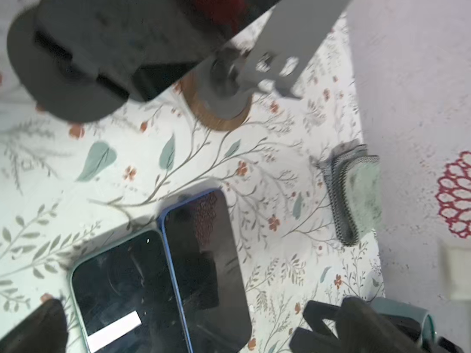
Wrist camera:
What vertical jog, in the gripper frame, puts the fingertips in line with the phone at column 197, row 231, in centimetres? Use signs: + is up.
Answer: -7.7
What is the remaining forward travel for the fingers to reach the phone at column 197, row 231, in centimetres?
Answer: 12.2
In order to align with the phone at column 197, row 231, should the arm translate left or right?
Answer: left
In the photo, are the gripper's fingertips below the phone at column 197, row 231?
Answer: yes
